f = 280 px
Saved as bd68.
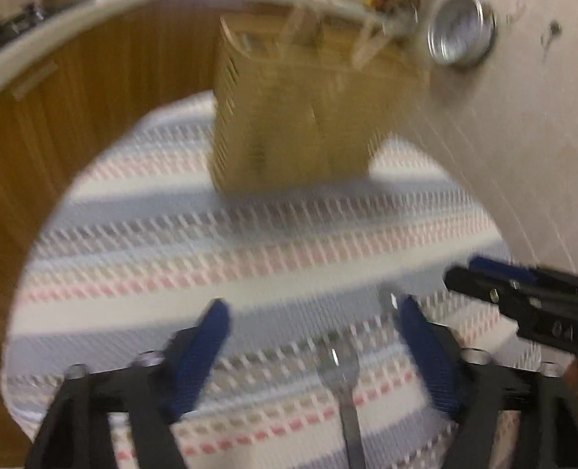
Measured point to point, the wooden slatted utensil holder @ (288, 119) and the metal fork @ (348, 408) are 22.9 centimetres apart.
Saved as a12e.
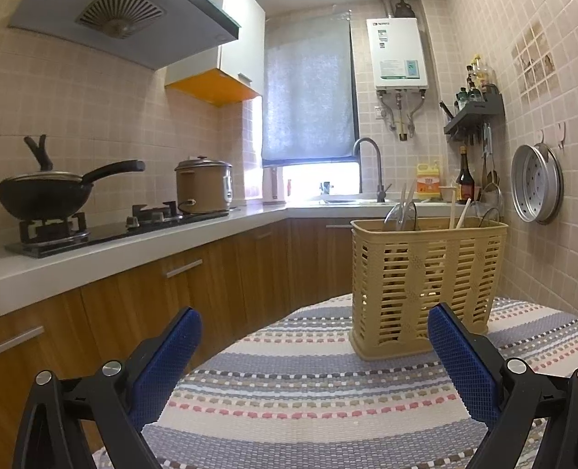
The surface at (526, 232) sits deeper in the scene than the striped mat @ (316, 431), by 58.8 centimetres.
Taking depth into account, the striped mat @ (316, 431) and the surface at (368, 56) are 203.3 centimetres apart.
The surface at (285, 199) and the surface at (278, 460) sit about 162.1 centimetres from each other.
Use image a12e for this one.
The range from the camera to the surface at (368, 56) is 159.5 centimetres.
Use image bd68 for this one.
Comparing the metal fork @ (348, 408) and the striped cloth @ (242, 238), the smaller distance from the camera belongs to the metal fork.
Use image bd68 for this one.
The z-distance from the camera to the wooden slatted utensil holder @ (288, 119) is 21.1 centimetres.
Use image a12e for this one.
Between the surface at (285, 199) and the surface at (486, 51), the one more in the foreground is the surface at (486, 51).
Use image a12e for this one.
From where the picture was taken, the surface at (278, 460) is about 16.5 centimetres away.
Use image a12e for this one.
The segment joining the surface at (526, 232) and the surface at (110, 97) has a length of 178.8 centimetres.
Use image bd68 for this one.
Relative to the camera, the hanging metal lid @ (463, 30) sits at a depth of 59.1 centimetres.
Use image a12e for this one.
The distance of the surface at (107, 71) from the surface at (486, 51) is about 173.5 centimetres.
